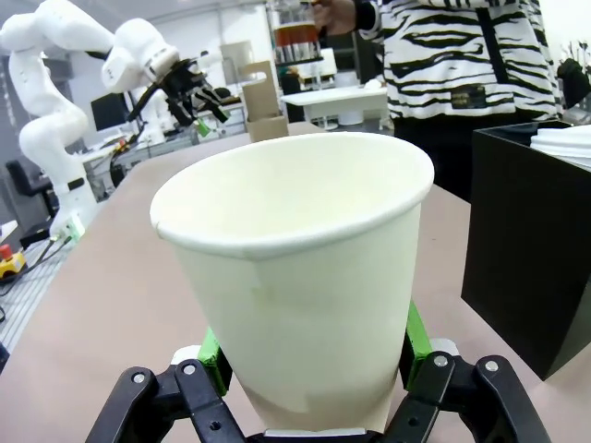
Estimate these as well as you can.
From this vantage point, how far off is the cup at pixel column 296, row 276 in inches?
Answer:
2.6 inches
From this vantage point, how far off is the spot at column 162, row 18 in inches?
Answer:
200.1 inches
From this vantage point, how far off is the spot at column 292, row 356 in inches?
Answer:
3.2 inches
From this vantage point, how far off is the spot at column 108, row 159 in inches?
Answer:
85.7 inches
From this vantage point, how far off is the spot at column 56, row 35 in inches?
Answer:
23.4 inches
From this vantage point, how far off is the spot at column 473, row 270 in inches?
Answer:
9.3 inches
What's the depth to the spot at column 356, row 414 in inches?
Answer:
4.1 inches
